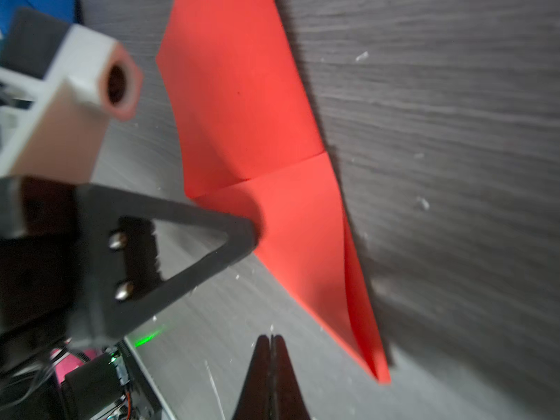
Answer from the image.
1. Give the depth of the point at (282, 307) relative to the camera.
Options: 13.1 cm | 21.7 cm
13.1 cm
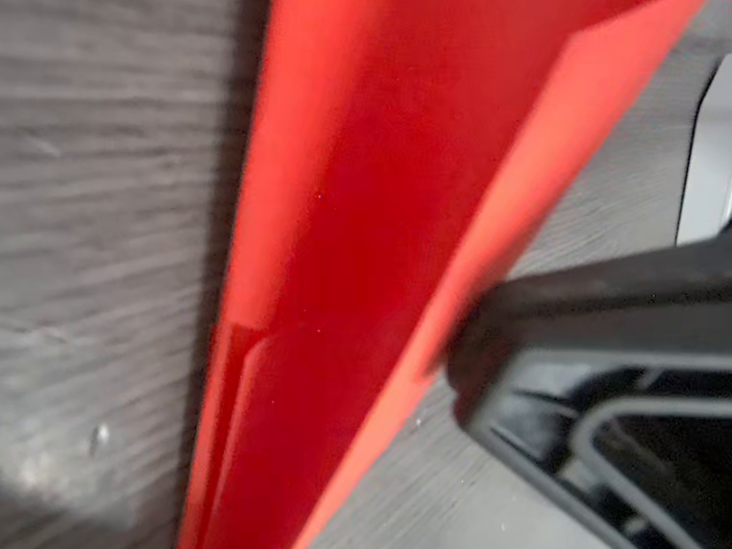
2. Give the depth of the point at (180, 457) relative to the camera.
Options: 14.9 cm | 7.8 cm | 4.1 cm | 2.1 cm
7.8 cm
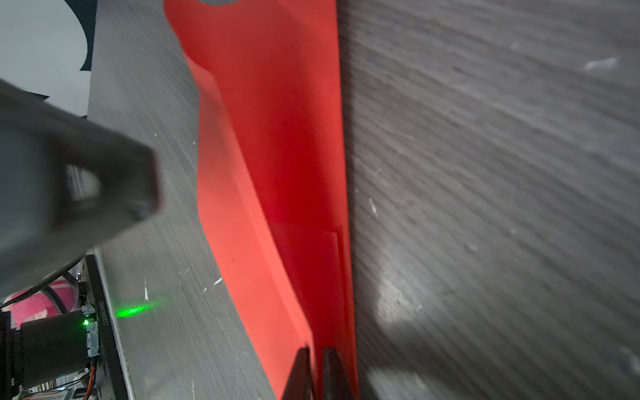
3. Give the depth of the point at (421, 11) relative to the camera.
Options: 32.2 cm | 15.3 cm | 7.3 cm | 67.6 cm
7.3 cm
